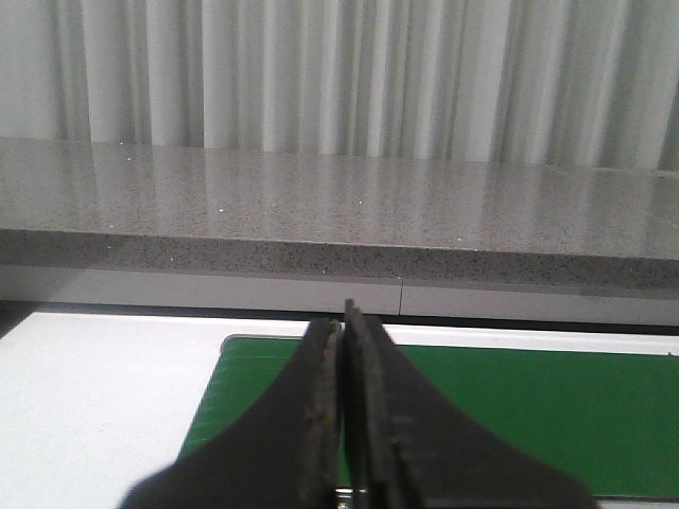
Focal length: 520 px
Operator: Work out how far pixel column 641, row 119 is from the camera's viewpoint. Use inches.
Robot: Around 43.9 in.
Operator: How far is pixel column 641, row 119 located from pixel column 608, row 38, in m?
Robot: Roughly 0.188 m.
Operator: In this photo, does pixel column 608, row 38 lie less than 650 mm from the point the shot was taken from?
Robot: No.
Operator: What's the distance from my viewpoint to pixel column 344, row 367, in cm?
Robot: I'd say 10.2 cm.
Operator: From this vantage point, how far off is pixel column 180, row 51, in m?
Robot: Depth: 1.069 m.
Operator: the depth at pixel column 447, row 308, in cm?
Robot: About 60.4 cm from the camera.
